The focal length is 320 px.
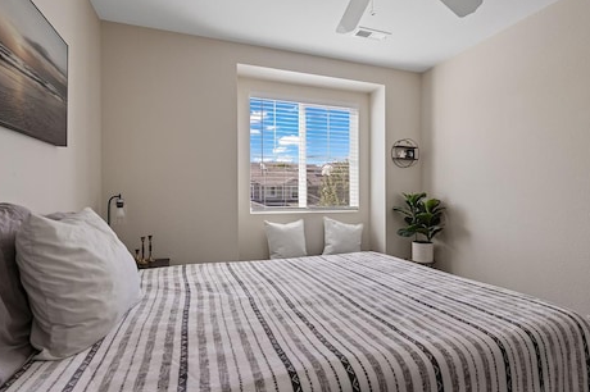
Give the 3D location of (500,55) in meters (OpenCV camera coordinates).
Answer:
(1.85, -1.26, 2.75)

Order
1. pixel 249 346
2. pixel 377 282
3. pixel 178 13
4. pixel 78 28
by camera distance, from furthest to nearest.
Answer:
pixel 178 13 > pixel 78 28 > pixel 377 282 > pixel 249 346

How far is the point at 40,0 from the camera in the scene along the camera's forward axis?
5.30 ft

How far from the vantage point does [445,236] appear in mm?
3420

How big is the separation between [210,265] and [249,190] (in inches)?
56.0

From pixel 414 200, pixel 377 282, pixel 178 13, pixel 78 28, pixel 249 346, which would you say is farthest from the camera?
pixel 414 200

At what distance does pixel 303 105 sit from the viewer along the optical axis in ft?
12.3

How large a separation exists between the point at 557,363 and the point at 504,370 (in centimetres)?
26

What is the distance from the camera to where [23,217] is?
1160mm

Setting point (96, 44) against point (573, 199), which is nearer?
point (573, 199)

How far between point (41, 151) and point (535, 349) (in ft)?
7.34

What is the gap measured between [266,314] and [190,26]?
2.55 metres

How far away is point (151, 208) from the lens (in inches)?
111

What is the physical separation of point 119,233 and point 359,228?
7.89ft

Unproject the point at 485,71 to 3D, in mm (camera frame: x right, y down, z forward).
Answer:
(1808, -1183, 2910)

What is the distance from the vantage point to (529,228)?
252cm

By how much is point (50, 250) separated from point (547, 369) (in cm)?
157

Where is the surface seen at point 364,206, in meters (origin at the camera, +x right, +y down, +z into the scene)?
(0.89, 0.13, 3.95)

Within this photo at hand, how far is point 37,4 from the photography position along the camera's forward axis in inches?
62.8

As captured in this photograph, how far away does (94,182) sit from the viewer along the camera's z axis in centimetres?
256

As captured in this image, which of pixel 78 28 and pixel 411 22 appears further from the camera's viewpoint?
pixel 411 22

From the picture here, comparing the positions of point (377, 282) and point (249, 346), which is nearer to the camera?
point (249, 346)

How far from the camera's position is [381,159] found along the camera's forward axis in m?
3.71
